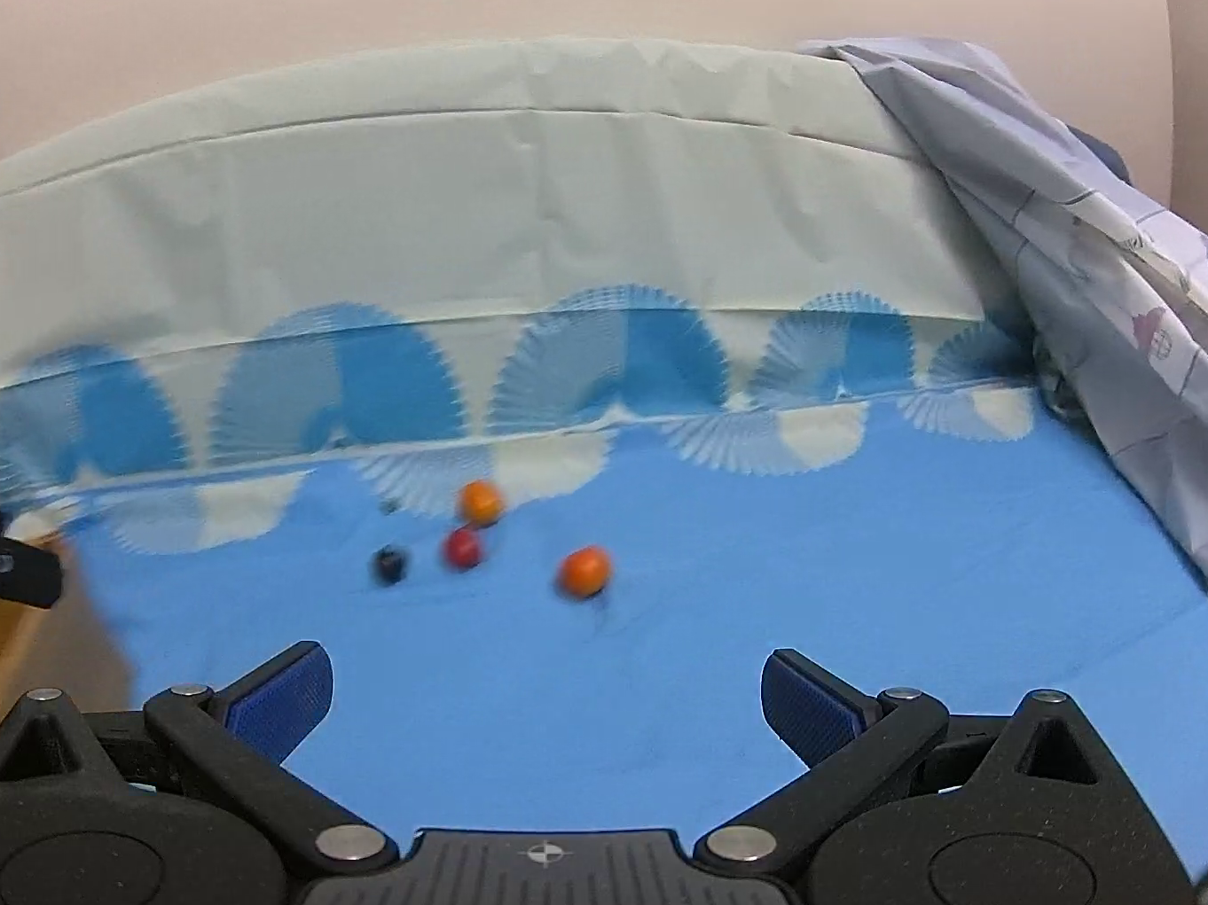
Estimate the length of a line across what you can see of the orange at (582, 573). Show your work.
True size ≈ 4.0 cm
Edge pixels: (560, 583), (610, 561)
Apparent size = √((610 - 560)² + (583 - 561)²) = 55 px
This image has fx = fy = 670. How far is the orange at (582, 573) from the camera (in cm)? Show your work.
Depth = focal length · true size / apparent size = 670 · 4.0 / 55 = 48.7 cm
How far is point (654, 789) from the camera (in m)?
0.342
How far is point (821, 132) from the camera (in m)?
0.658
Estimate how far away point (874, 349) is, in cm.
75.4
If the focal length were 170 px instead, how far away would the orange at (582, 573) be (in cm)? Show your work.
Depth = focal length · true size / apparent size = 170 · 4.0 / 55 = 12.4 cm
